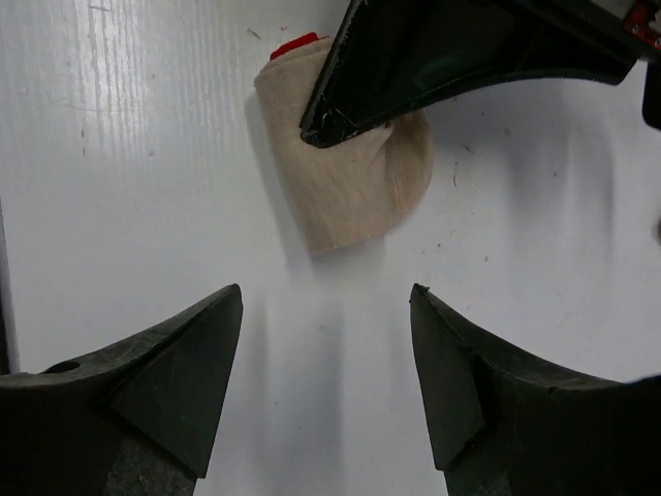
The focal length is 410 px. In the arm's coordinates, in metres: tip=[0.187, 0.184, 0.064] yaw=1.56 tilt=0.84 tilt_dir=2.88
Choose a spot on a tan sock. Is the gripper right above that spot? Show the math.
Tan sock: at (349, 190)
Spot straight below the gripper: (299, 275)
Offset right in the picture ≈ 0.017 m
Offset up in the picture ≈ 0.040 m
Picture right, in the arm's axes = (cos(yaw), sin(yaw)) = (cos(1.56), sin(1.56)) = (0.011, 1.000)
Picture up, in the arm's axes = (-sin(yaw), cos(yaw)) = (-1.000, 0.011)
Move = offset right · picture right + offset up · picture up = 0.017 · (0.011, 1.000) + 0.040 · (-1.000, 0.011) = (-0.040, 0.017) m
Target = tip + move = (0.187, 0.184) + (-0.040, 0.017) = (0.147, 0.201) m
Length of the move = √((-0.040)² + 0.017²) = 0.043 m
Lined up (within 0.02 m)? 0.043 ≥ 0.02, so no
